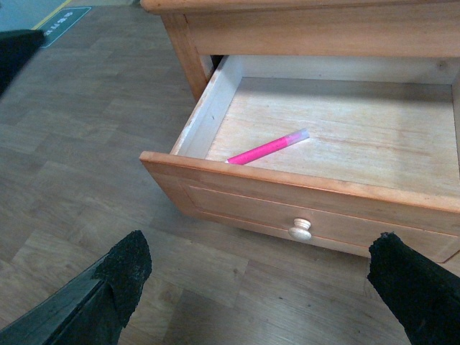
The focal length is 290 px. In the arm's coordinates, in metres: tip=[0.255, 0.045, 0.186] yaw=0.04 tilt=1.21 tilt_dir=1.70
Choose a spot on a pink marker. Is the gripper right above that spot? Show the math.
Pink marker: at (267, 147)
Spot straight below the gripper: below the picture
Error right in the picture ≈ -0.002 m
Error up in the picture ≈ 0.252 m
Picture right, in the arm's axes = (cos(yaw), sin(yaw)) = (cos(0.04), sin(0.04)) = (0.999, 0.040)
Picture up, in the arm's axes = (-sin(yaw), cos(yaw)) = (-0.040, 0.999)
Move = error right × picture right + error up × picture up = -0.002 × (0.999, 0.040) + 0.252 × (-0.040, 0.999) = (-0.012, 0.252) m
Goal = tip + move = (0.255, 0.045) + (-0.012, 0.252) = (0.243, 0.297) m
Distance to move = √((-0.012)² + 0.252²) = 0.252 m
Lined up (within 0.02 m)? 0.252 ≥ 0.02, so no
